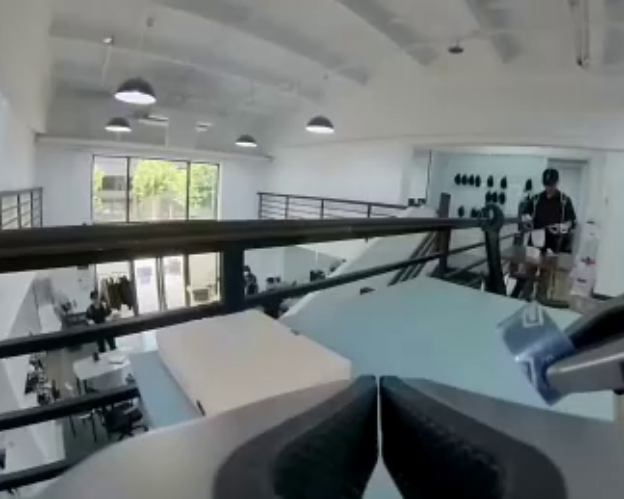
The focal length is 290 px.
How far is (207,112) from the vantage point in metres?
6.165

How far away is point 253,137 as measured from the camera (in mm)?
6435

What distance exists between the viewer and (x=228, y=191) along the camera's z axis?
6729mm

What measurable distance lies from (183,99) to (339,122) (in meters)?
3.473

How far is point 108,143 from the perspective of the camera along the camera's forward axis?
18.611 feet

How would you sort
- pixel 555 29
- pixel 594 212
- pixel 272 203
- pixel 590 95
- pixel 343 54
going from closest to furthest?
pixel 555 29
pixel 590 95
pixel 594 212
pixel 343 54
pixel 272 203

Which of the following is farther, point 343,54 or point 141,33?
point 343,54

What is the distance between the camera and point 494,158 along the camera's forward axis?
4675 millimetres

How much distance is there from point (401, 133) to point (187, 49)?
13.669ft

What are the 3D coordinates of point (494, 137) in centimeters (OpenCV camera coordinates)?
(282.6, -179.9, 382.6)

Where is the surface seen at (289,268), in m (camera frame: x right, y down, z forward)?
(-0.618, 0.533, 8.130)

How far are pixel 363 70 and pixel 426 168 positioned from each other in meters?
2.431

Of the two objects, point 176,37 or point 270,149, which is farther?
point 270,149

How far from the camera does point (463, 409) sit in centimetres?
7.4

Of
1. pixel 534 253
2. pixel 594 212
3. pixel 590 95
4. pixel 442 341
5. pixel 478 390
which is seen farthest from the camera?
pixel 594 212

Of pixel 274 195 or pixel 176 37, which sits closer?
pixel 176 37

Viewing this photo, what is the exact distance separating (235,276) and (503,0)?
4107 mm

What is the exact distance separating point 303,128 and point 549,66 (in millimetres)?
4995

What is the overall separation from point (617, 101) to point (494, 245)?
381.0cm

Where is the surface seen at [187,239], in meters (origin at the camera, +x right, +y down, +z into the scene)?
(-0.301, -0.022, 0.701)

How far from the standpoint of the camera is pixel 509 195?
4.590m

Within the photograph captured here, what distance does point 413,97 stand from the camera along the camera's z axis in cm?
474.7

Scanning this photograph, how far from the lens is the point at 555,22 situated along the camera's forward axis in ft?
7.277
